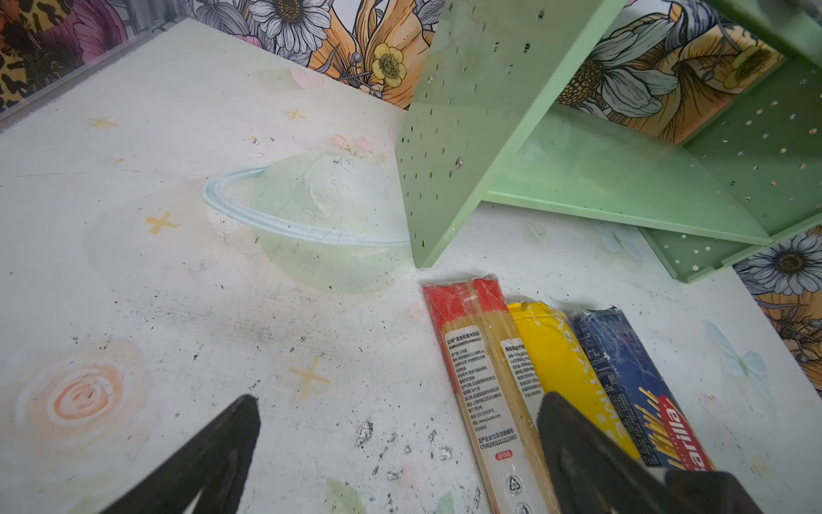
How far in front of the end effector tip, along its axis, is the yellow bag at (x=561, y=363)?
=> 146 mm
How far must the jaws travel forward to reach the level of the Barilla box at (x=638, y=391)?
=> 135 mm
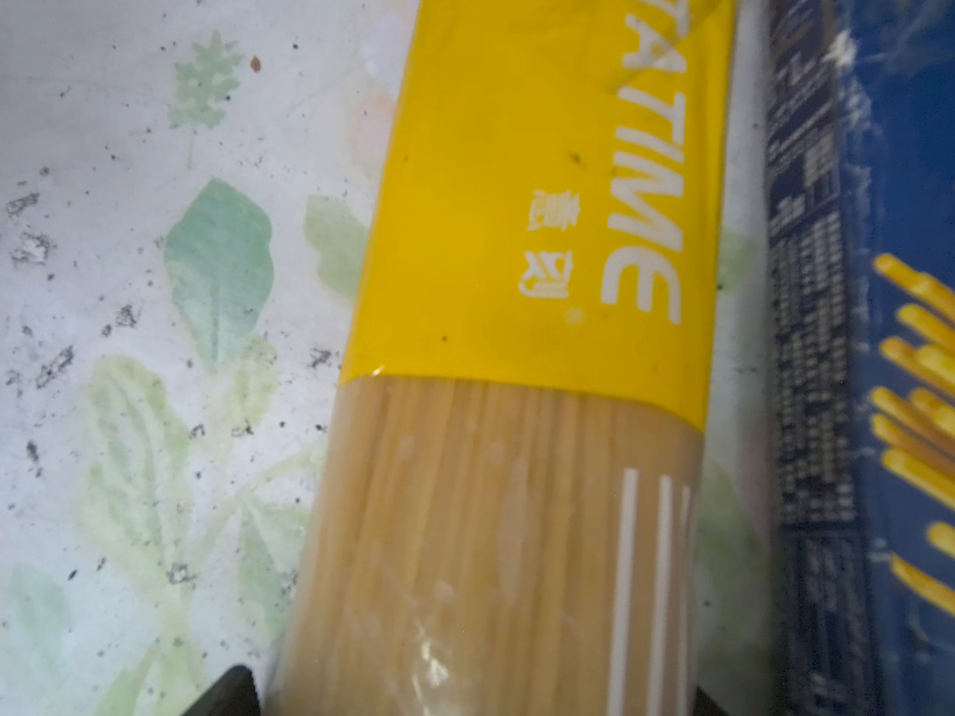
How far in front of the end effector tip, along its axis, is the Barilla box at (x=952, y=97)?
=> 38 mm
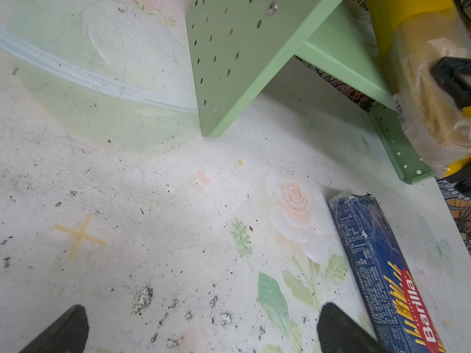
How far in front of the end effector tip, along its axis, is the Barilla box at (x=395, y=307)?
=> 111 mm
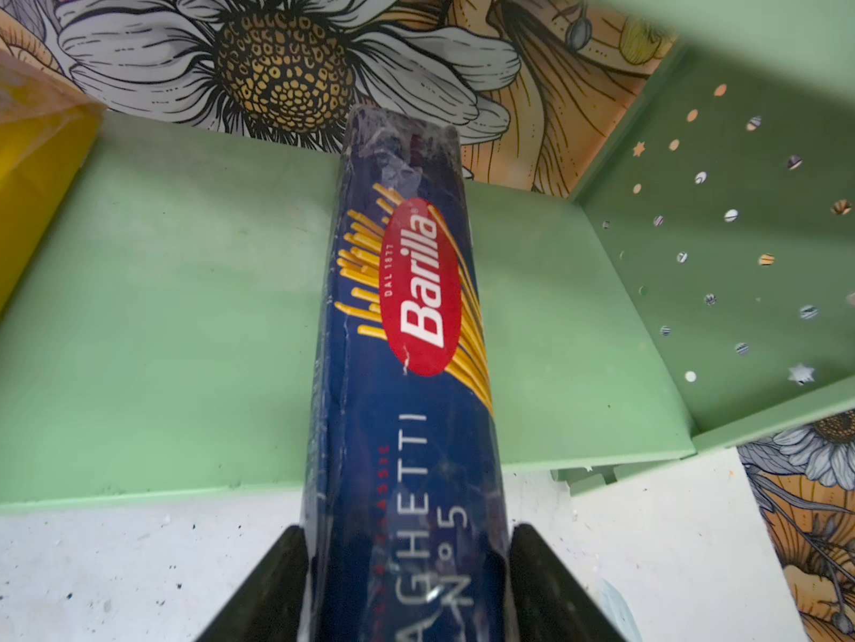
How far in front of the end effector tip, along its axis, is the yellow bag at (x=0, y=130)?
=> 104 mm
